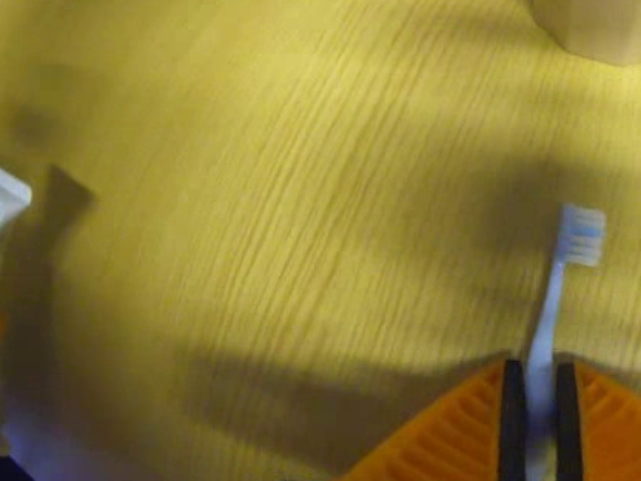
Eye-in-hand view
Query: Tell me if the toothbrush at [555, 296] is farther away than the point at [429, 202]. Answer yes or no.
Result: no
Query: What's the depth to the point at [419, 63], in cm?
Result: approximately 18.7 cm
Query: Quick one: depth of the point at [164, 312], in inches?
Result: approximately 8.1 in
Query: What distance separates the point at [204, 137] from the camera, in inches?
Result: approximately 8.8 in
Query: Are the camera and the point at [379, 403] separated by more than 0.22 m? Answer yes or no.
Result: no
